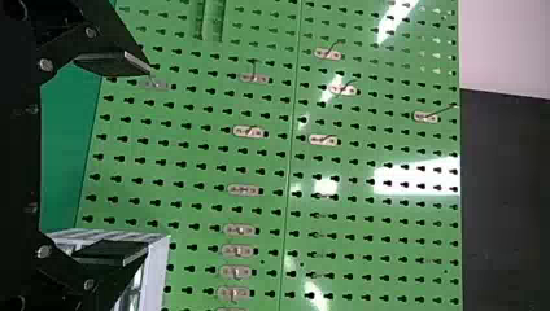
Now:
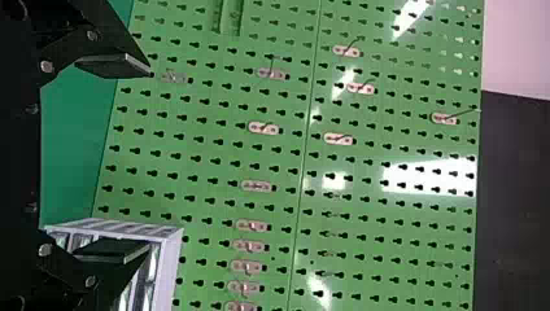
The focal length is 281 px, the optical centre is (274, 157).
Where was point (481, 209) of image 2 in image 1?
[467, 204]
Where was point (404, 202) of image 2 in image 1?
[390, 200]
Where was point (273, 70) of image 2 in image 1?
[256, 74]
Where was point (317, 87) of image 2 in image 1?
[300, 89]
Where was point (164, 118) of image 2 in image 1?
[148, 125]
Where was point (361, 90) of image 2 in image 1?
[344, 91]
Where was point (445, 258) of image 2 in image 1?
[434, 254]
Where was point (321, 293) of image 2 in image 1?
[312, 295]
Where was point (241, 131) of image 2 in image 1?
[226, 135]
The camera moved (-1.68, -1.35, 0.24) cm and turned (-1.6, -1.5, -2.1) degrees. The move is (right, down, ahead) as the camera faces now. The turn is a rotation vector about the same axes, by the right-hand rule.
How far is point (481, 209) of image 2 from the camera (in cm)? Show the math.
Same point in image 1: (467, 204)
Lens distortion: small
With the camera's turn undone = (467, 204) rotated by (1.6, 1.5, 2.1) degrees = (475, 204)
Shift in x = 475 − 481 = -6 px, too small to triangulate
Depth ≈ 84.2 cm
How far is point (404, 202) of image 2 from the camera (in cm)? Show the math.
Same point in image 1: (390, 200)
Lens distortion: small
With the camera's turn undone = (390, 200) rotated by (1.6, 1.5, 2.1) degrees = (397, 197)
Shift in x = 397 − 404 = -7 px, too small to triangulate
Depth ≈ 75.6 cm
